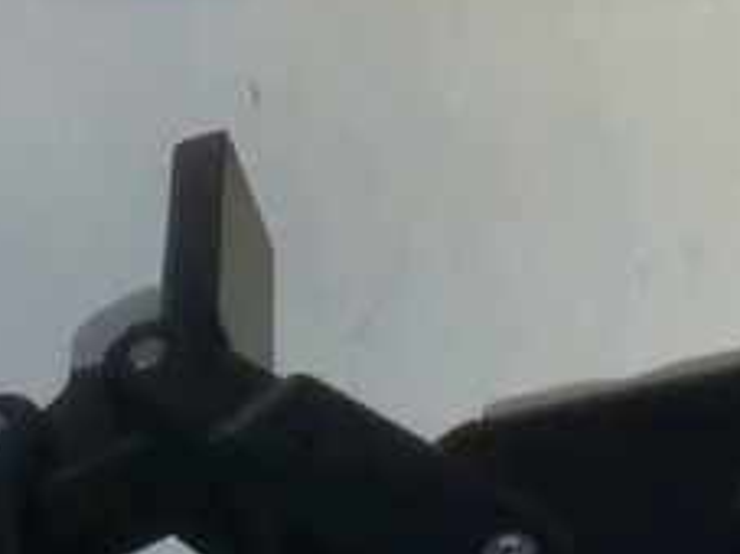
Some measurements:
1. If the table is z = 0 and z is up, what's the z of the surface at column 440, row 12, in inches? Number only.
0.0
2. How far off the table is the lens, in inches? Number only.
18.5
